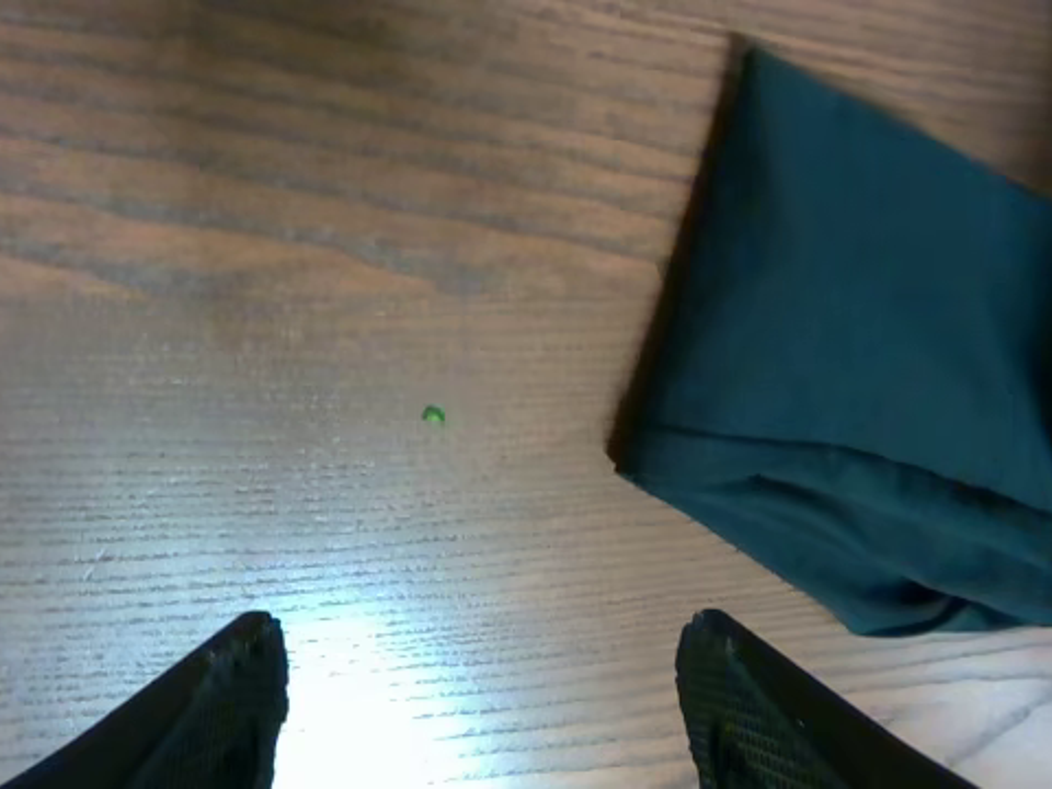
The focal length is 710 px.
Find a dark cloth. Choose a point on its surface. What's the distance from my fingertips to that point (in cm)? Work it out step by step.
Where the fingertips would meet: at (479, 647), depth ≈ 9.5 cm
Dark cloth: at (906, 424), depth ≈ 28.5 cm
Forward = object depth - fingertip depth = 28.5 - 9.5 = 19.0 cm
Right of the fingertips ≈ 17.0 cm
Down from the fingertips ≈ -2.2 cm
Total distance = √(forward² + right² + down²) = √(19.0² + 17.0² + (-2.2)²) = 25.6 cm
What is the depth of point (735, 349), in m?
0.258
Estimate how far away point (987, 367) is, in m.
0.294
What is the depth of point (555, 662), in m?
0.253
